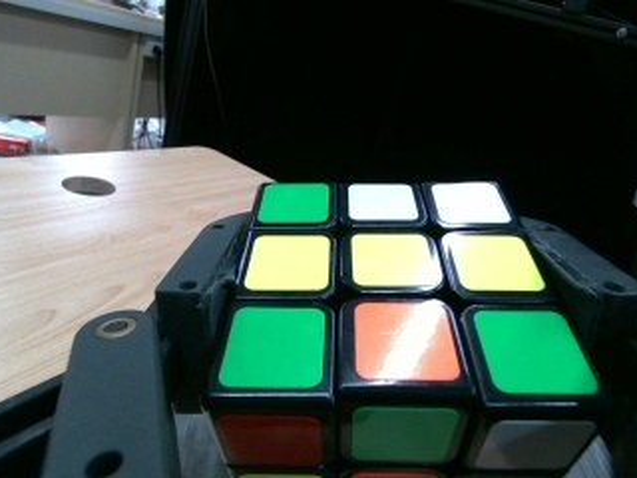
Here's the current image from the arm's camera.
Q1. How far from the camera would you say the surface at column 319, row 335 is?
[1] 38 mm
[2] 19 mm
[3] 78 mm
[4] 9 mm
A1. 3

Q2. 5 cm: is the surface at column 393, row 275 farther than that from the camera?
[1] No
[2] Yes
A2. 2

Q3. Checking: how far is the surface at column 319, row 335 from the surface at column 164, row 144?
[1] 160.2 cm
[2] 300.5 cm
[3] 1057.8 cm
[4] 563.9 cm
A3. 1

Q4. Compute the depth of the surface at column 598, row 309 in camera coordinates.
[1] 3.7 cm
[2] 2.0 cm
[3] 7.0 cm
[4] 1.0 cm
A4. 3

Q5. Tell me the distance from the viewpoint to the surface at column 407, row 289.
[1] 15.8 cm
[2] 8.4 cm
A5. 2

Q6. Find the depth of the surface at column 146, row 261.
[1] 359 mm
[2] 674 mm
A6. 1

